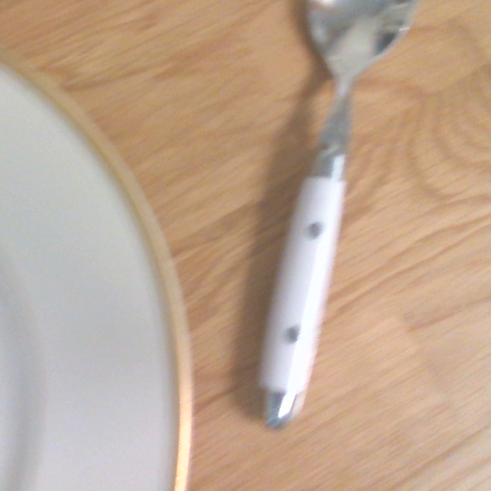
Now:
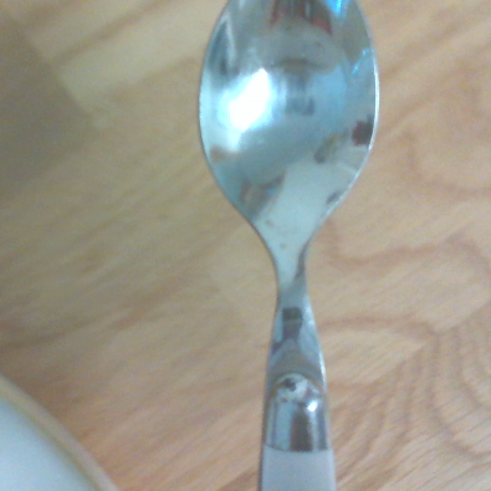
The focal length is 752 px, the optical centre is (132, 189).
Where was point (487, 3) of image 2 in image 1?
out of view
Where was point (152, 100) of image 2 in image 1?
out of view
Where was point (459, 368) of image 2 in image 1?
[436, 131]
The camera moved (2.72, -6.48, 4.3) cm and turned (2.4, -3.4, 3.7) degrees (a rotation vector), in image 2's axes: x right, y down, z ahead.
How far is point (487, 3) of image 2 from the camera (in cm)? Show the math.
Match in image 1: out of view, so can't triangulate
Depth: about 21.3 cm
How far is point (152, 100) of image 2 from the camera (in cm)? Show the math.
Match in image 1: out of view, so can't triangulate
Depth: about 21.5 cm
